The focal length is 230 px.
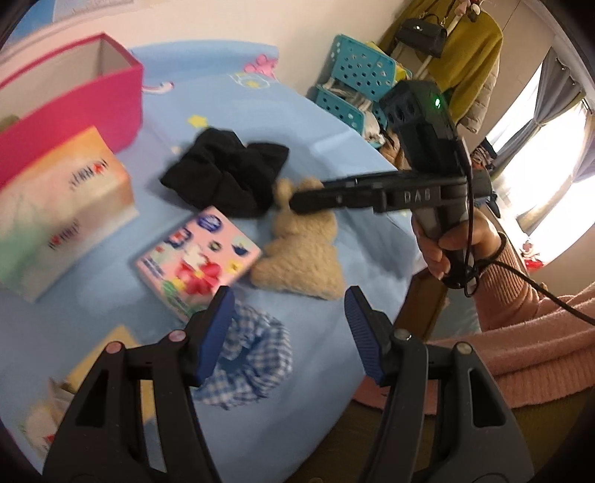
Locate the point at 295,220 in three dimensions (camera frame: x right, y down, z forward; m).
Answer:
(0.005, -0.011, 0.181)

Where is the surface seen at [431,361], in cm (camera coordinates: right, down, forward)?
(5.1, 4.6, 6.1)

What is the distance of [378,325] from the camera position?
8.0 cm

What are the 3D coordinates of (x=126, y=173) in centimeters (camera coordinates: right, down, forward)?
(-11.0, -4.1, 12.3)

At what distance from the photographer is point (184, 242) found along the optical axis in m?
0.141

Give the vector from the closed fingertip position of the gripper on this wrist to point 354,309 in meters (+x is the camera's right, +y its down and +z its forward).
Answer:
(0.031, 0.001, -0.029)

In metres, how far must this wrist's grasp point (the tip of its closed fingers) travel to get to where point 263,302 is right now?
0.044

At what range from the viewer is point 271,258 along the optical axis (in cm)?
16.1

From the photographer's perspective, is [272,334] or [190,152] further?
[190,152]

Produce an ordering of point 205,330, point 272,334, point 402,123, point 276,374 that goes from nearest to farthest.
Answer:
point 205,330
point 276,374
point 272,334
point 402,123

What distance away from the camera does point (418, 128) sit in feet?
0.486

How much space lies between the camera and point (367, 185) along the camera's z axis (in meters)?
0.147

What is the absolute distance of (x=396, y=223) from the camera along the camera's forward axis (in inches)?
11.05

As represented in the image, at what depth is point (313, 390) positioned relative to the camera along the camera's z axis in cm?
14.1

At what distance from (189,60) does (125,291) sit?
394 mm

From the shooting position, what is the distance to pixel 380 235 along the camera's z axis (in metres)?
0.256

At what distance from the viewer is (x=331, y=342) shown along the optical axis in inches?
6.61

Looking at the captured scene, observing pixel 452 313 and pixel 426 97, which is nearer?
pixel 426 97

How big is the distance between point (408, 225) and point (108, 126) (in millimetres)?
375

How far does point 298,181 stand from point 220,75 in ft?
0.956

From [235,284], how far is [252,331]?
4.2cm

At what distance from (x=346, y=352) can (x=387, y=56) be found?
74.6 centimetres

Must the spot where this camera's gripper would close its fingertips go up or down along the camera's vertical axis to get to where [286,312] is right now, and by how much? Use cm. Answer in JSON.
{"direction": "down", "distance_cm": 2.6}

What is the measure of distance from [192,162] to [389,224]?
0.237 meters

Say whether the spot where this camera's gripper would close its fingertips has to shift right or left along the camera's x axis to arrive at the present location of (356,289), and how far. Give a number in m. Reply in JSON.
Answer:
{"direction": "right", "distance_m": 0.034}

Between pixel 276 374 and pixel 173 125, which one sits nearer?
pixel 276 374

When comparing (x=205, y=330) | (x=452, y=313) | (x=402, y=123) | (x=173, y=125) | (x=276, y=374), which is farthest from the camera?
(x=452, y=313)
